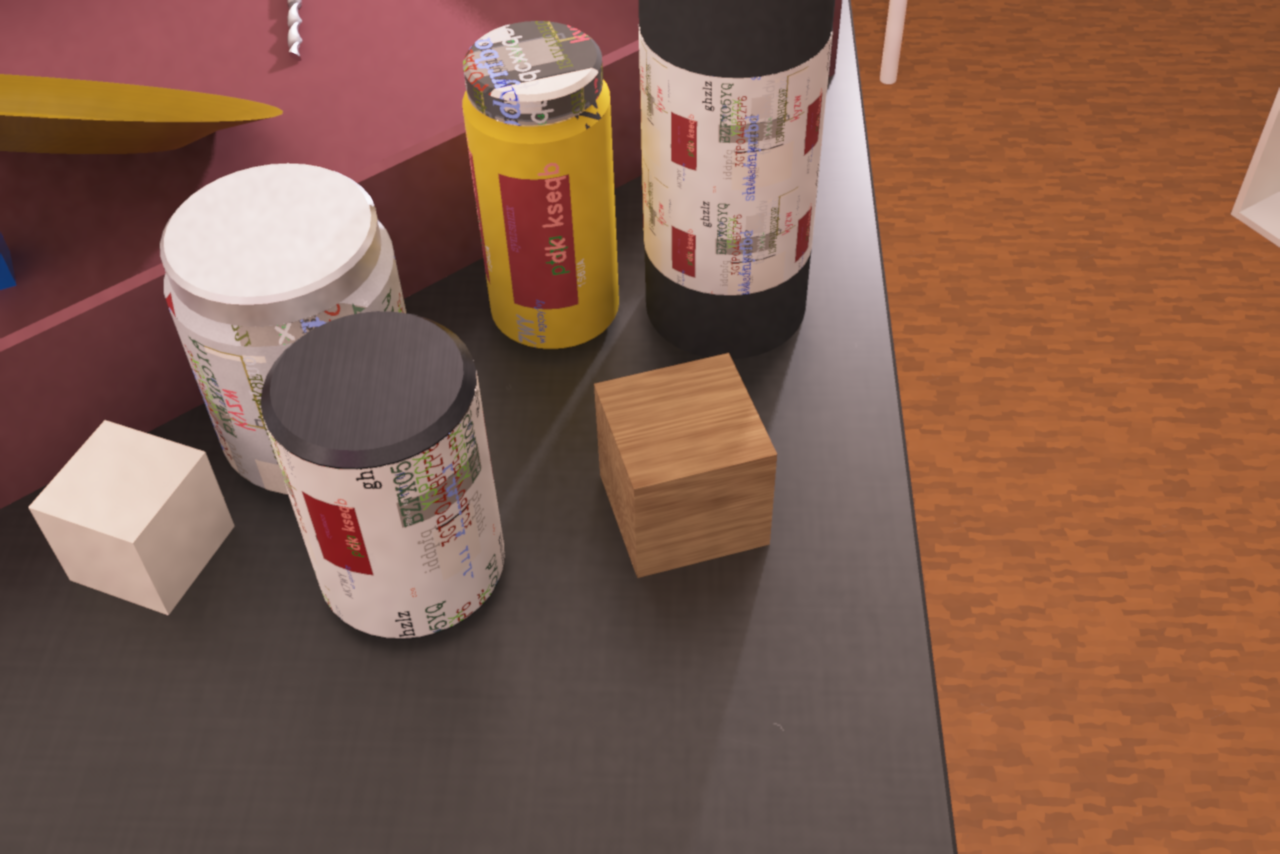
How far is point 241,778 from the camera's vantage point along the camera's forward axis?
19.29 inches

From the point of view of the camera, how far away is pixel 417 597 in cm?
50.4

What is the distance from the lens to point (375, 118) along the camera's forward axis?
29.48 inches

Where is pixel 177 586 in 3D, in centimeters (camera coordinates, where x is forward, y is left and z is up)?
(53.8, 18.2, -6.3)

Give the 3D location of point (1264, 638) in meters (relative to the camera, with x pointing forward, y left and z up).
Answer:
(1.595, -0.729, -0.247)

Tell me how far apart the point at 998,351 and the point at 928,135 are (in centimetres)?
50.2

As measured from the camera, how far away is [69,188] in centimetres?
71.3

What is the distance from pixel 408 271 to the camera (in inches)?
25.49

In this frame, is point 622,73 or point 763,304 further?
point 622,73

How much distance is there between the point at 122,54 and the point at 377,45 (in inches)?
5.84

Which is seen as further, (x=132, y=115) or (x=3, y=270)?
(x=132, y=115)

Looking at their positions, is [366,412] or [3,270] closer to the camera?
[366,412]

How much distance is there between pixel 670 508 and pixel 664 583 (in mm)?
40

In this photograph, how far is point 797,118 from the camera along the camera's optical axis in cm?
53.6

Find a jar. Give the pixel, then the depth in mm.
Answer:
(268,286), 496 mm

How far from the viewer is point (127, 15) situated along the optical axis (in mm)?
824

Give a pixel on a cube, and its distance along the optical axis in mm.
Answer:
(685,464), 510 mm

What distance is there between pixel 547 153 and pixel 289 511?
183 mm

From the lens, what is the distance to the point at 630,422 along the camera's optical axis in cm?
52.5
